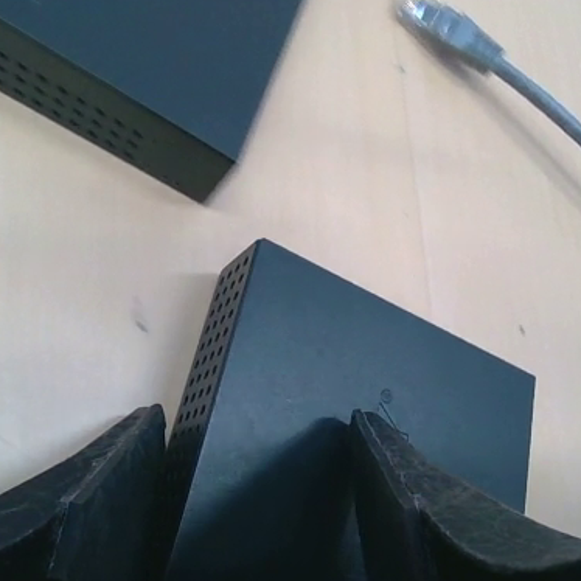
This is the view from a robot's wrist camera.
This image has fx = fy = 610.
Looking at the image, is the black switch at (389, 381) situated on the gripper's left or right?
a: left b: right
b
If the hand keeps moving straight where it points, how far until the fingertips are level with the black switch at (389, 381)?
10 millimeters.
